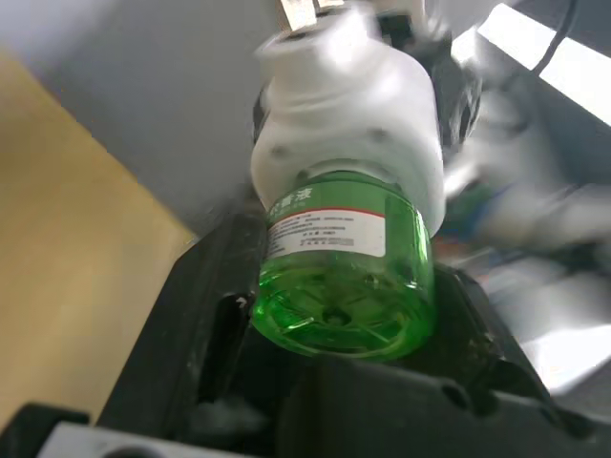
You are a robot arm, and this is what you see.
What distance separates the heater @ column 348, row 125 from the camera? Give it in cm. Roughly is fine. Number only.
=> 10
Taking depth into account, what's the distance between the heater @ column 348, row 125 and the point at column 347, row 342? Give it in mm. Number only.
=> 54
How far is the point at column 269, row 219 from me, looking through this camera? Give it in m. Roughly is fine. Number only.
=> 0.09
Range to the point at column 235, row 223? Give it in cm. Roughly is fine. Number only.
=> 8
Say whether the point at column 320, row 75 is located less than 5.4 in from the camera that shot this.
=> Yes
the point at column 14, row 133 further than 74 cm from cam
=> No
